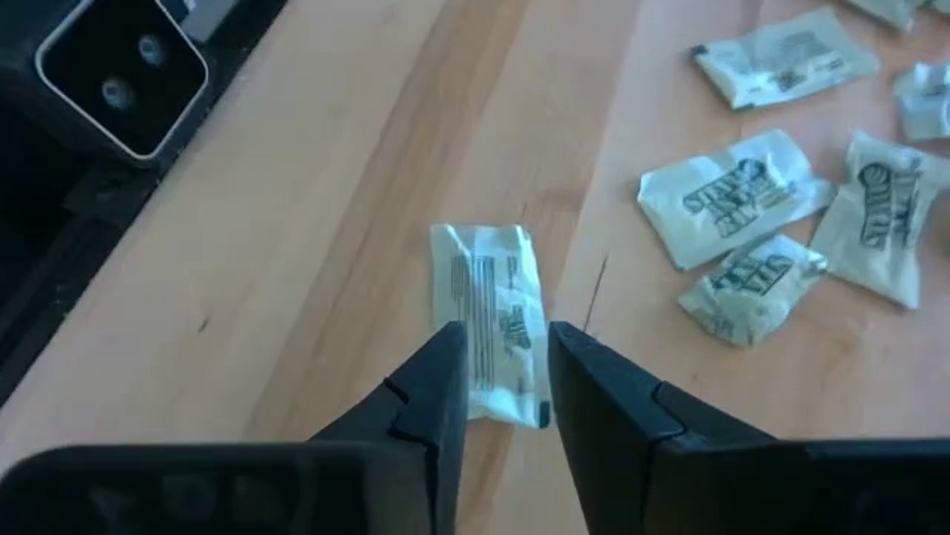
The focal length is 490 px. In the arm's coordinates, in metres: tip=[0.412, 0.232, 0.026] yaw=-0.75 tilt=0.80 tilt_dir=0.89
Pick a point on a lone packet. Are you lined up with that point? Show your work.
Lone packet: pixel (487, 321)
Where the gripper would land if lowered straight down: (517, 375)
Offset right in the picture ≈ -0.008 m
Offset up in the picture ≈ 0.016 m
Picture right, in the arm's axes = (cos(yaw), sin(yaw)) = (cos(-0.75), sin(-0.75)) = (0.732, -0.682)
Picture up, in the arm's axes = (-sin(yaw), cos(yaw)) = (0.682, 0.732)
Move = offset right * picture right + offset up * picture up = -0.008 * (0.732, -0.682) + 0.016 * (0.682, 0.732) = (0.005, 0.017) m
Goal = tip + move = (0.412, 0.232) + (0.005, 0.017) = (0.417, 0.249) m
Distance to move = sqrt(0.005^2 + 0.017^2) = 0.018 m
Lined up (within 0.02 m)? 0.018 < 0.02, so yes
